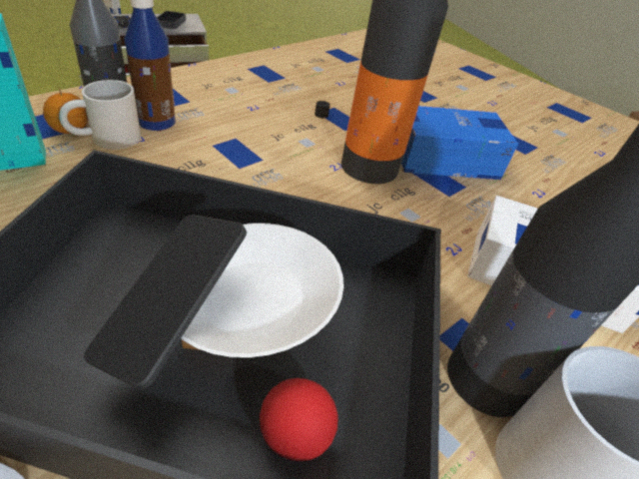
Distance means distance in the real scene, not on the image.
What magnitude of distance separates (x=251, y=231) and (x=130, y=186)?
186 millimetres

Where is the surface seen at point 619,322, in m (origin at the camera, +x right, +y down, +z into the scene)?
(0.317, 0.088, 0.499)

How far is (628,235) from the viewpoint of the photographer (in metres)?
0.278

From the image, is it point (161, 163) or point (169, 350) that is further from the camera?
point (161, 163)

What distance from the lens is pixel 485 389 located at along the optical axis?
15.47 inches

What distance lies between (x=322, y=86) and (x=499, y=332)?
2.165ft

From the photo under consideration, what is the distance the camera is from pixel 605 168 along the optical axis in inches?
11.24

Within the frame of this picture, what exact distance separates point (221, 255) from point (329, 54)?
78.9 centimetres

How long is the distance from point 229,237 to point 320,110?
1.520ft

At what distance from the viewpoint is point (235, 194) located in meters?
0.496

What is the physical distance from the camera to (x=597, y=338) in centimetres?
49.6

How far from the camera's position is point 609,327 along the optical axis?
1.665 ft

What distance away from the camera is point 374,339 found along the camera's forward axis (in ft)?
1.476

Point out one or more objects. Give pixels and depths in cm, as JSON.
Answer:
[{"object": "mug", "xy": [107, 116], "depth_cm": 60.2}, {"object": "plate", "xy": [269, 294], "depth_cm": 40.0}, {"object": "bottle", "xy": [581, 253], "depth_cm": 28.9}]

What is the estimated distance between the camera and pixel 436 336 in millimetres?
372

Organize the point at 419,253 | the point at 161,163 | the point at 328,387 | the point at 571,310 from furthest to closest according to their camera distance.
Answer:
the point at 161,163
the point at 419,253
the point at 328,387
the point at 571,310

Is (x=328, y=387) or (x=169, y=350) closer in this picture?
(x=169, y=350)

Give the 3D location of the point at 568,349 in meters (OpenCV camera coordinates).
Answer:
(0.181, 0.081, 0.341)
